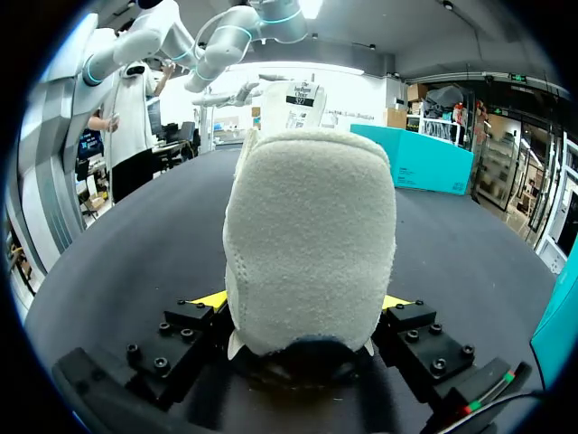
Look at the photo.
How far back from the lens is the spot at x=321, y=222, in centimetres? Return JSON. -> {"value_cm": 5.6}
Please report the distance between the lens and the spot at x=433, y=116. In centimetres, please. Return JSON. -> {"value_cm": 257.5}
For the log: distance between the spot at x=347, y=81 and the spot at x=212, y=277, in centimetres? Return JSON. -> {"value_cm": 515.1}
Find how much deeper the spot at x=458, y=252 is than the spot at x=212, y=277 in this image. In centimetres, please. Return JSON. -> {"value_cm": 3.9}
